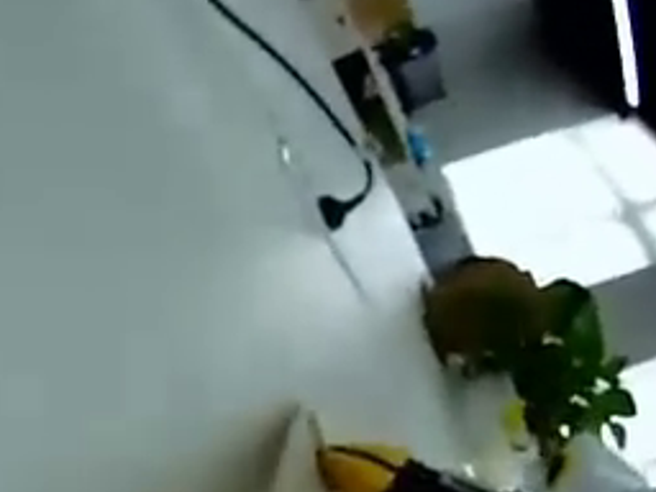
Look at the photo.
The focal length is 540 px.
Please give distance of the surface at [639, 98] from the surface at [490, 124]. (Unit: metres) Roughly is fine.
1.3

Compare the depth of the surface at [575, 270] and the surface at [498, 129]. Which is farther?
surface at [498, 129]

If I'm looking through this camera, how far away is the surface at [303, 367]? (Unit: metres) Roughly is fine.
0.4

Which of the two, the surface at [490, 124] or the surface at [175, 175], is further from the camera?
surface at [490, 124]

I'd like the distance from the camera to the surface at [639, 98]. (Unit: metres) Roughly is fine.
3.8

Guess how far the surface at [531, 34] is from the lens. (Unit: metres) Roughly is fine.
4.8

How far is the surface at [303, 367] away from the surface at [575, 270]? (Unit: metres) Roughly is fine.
3.2

